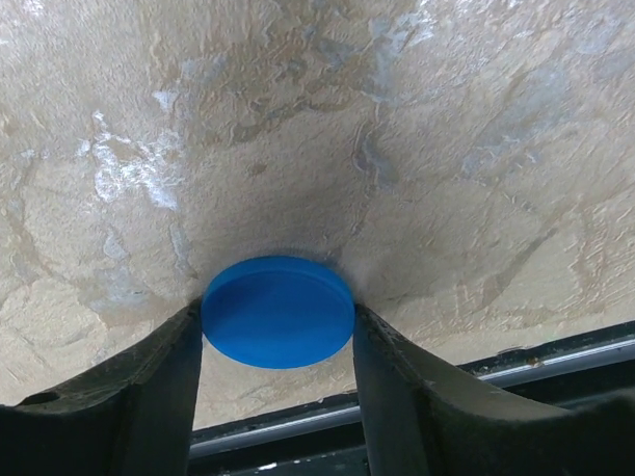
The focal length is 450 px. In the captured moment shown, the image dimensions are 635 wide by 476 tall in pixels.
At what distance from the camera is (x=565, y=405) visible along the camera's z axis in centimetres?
18.0

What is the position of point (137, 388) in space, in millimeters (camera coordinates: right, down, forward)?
(-32, 27, 78)

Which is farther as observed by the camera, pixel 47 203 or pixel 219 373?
pixel 219 373

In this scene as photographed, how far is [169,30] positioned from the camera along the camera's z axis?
90 millimetres

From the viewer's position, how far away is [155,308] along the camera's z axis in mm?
144

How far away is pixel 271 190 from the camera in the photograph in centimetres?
11.7

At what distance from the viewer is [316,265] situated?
13.4 cm

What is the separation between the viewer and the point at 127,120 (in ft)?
0.335

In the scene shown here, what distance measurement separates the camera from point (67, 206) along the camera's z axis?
0.117 meters

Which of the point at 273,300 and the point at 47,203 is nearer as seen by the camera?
the point at 47,203

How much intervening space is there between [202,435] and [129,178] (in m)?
0.139

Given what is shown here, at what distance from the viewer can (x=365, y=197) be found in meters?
0.120

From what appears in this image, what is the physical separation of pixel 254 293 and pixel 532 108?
0.285 feet

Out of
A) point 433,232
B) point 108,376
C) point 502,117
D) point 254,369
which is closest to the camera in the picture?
point 108,376

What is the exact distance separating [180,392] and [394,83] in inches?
3.50

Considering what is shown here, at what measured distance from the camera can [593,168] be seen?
11.8 cm

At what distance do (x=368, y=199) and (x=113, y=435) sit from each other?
81mm

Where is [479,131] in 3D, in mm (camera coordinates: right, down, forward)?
(38, -25, 110)

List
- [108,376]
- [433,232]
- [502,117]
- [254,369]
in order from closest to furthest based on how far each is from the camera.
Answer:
[108,376] → [502,117] → [433,232] → [254,369]

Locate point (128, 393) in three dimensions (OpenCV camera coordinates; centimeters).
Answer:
(-3.3, 2.7, 7.5)

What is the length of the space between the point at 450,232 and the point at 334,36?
6.3cm

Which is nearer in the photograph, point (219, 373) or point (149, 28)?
point (149, 28)

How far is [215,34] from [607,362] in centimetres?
18.2
